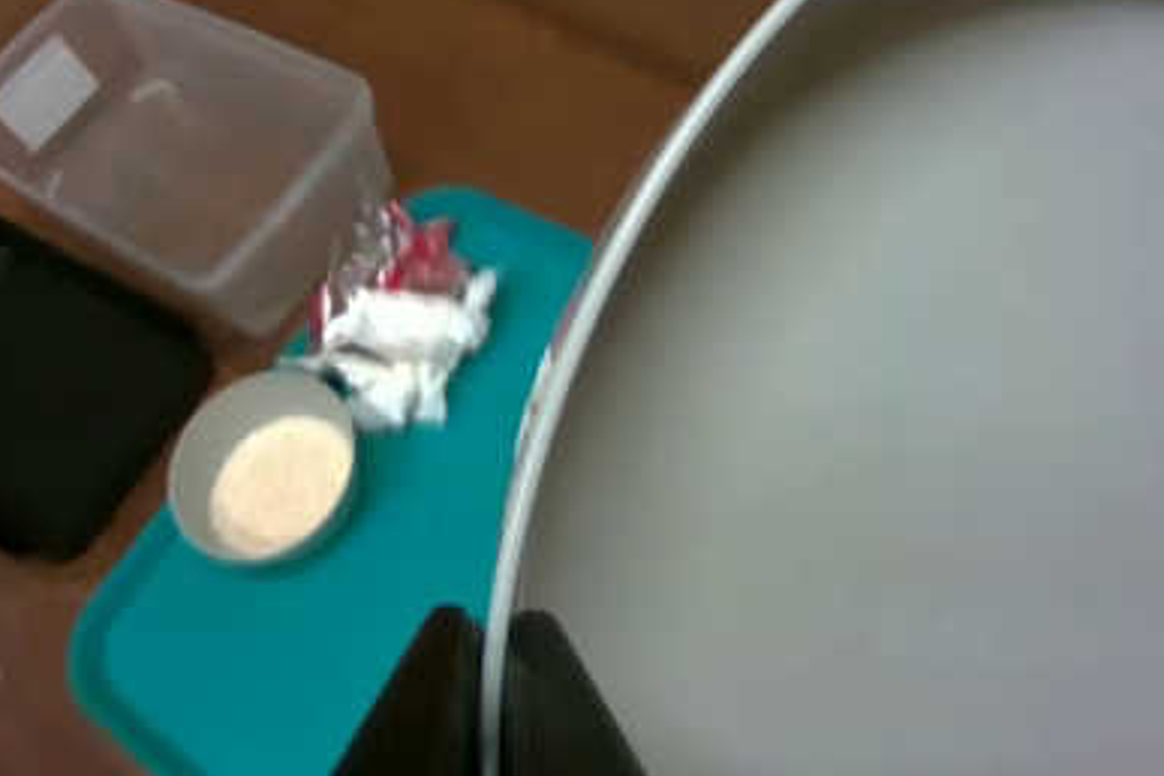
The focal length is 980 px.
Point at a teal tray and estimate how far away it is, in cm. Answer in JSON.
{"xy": [233, 663], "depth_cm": 57.7}
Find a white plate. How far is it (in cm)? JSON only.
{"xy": [988, 497], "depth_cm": 13.7}
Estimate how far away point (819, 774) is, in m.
0.130
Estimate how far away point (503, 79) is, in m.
0.772
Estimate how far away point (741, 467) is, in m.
0.125
